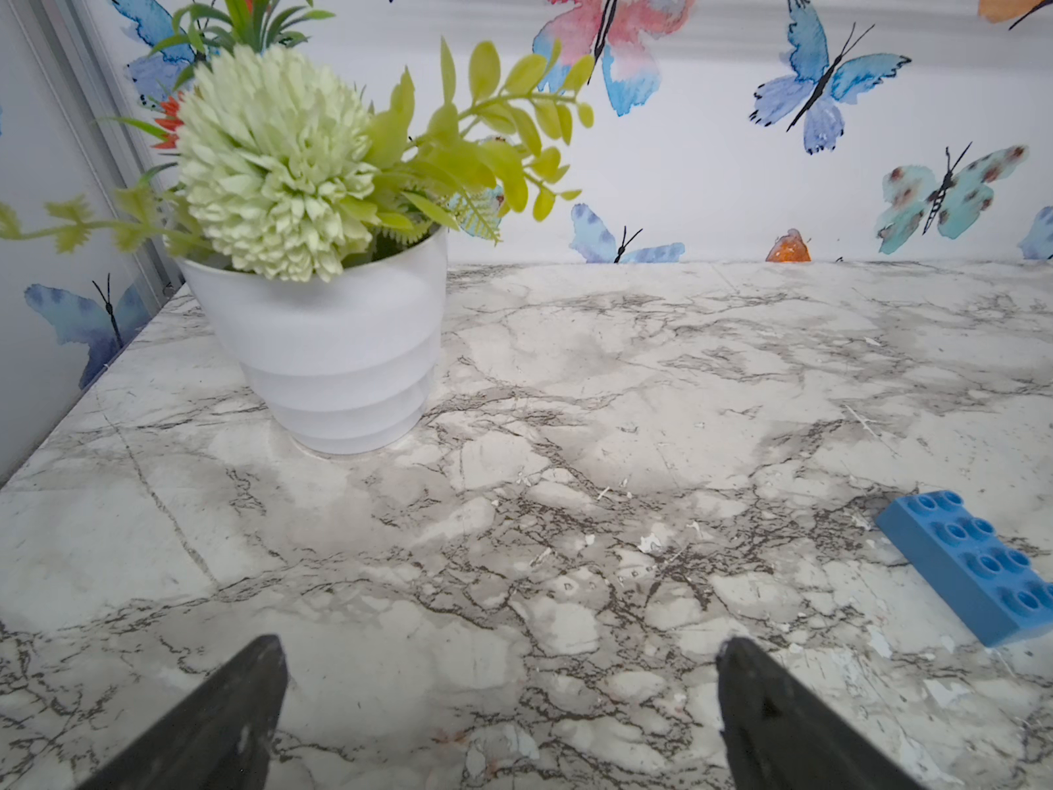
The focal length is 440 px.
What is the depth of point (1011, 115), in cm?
42.9
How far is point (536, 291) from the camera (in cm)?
40.8
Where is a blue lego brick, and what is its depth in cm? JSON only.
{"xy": [1007, 604], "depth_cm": 18.9}
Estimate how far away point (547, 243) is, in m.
0.47
